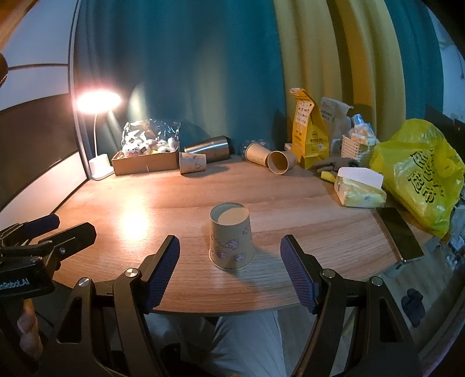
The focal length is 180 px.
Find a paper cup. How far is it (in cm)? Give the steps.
Location: (231, 246)
Edges: (210, 236), (251, 236)
Size in the image = 251 - 210 = 41 px
True size ~ 5.6 cm
Depth = focal length * true size / size in the image = 180 * 5.6 / 41 = 24.6 cm
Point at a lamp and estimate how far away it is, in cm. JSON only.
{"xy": [96, 102], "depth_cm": 47.3}
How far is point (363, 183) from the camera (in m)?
0.332
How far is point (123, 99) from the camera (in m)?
0.539
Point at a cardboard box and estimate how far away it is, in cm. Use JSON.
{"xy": [157, 161], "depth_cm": 58.7}
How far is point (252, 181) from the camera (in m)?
0.503
